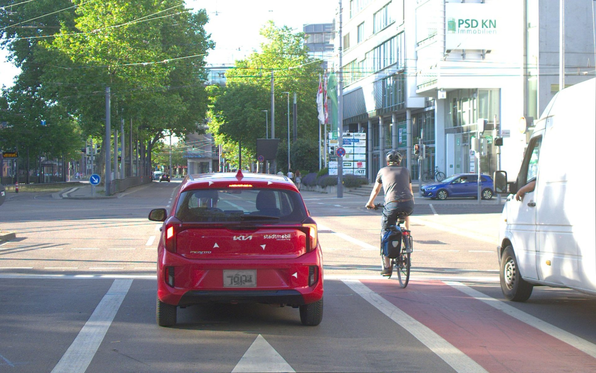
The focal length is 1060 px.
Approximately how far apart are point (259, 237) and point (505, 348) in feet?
8.02

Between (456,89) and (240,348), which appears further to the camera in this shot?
(456,89)

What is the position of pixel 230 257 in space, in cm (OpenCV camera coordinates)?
(-61, 69, 991)

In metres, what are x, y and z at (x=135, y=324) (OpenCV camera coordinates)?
(-1.56, 1.37, 10.33)

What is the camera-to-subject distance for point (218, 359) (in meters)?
8.55

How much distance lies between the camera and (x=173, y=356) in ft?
28.5

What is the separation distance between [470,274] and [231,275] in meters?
6.91

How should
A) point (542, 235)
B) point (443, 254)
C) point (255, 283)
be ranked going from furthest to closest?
point (443, 254)
point (542, 235)
point (255, 283)

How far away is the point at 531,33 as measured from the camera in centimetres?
6893

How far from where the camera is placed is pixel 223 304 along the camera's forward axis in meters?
10.2

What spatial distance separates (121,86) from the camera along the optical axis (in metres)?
67.9

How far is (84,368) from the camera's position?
812cm

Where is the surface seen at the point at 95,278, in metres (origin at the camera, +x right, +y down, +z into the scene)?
(-2.76, 1.31, 14.65)

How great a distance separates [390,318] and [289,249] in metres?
1.66

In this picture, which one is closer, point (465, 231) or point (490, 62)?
point (465, 231)

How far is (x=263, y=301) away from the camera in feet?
33.6

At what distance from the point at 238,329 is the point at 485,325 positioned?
2.50 meters

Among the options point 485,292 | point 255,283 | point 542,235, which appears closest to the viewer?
point 255,283

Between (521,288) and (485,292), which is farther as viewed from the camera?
(485,292)

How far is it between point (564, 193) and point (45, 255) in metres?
9.90

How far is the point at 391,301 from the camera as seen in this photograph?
12485mm

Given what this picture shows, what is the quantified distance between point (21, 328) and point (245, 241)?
2.30 m

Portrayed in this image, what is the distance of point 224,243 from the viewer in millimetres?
9871
